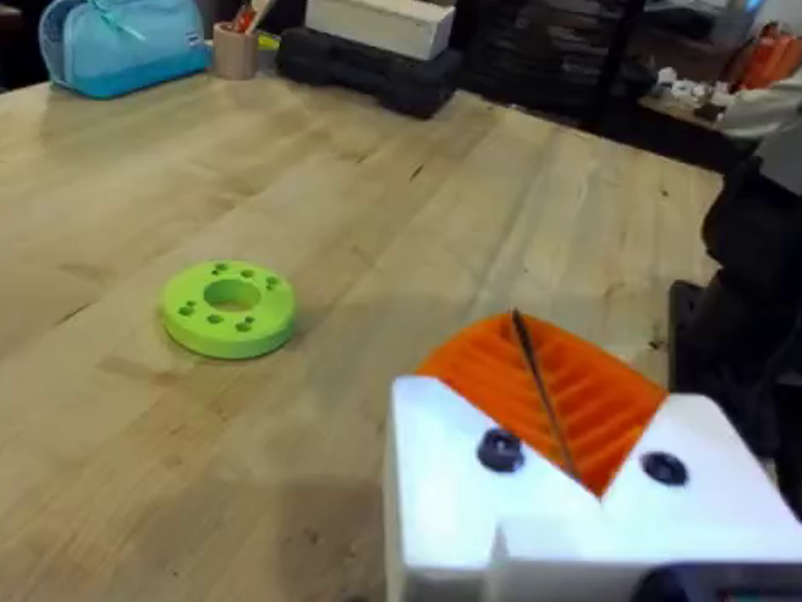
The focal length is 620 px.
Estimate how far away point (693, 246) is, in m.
0.67
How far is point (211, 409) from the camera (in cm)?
36.1
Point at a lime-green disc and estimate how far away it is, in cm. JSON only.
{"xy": [228, 301], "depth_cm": 43.5}
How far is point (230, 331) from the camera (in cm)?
38.9
